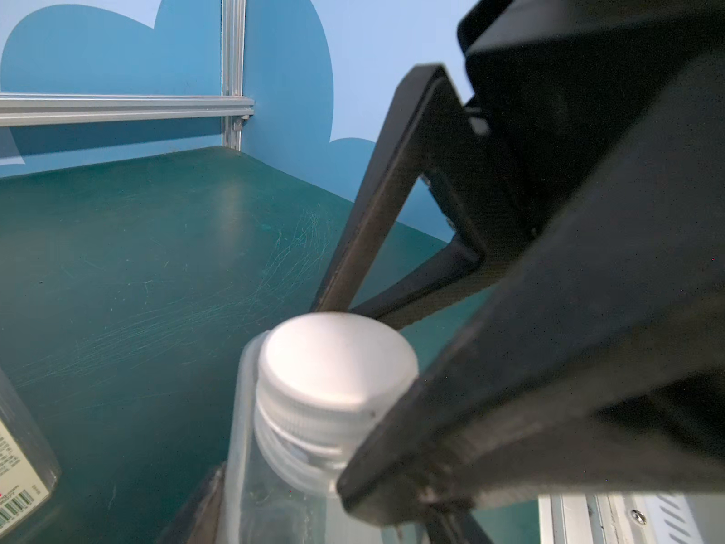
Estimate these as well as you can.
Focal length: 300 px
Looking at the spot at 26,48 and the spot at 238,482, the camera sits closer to the spot at 238,482.
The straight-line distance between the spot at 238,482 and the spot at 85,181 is 513 mm.
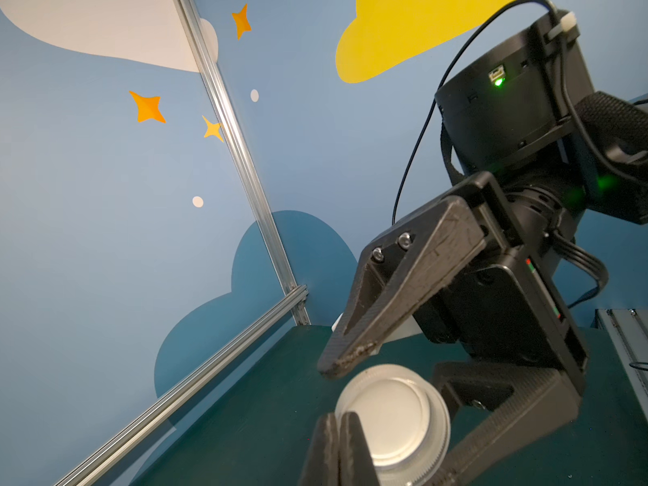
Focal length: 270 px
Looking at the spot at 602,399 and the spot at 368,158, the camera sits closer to the spot at 602,399.
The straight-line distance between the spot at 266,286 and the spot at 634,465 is 698 mm.
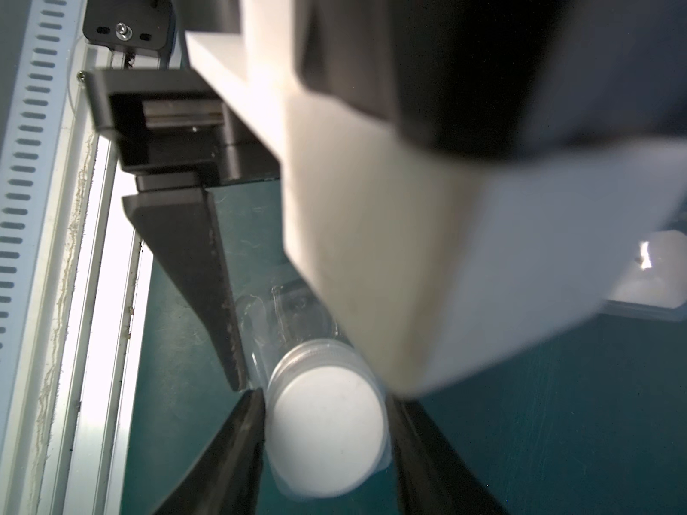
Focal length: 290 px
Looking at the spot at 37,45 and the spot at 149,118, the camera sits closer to the spot at 149,118.
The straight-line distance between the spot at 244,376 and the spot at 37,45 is 334 mm.
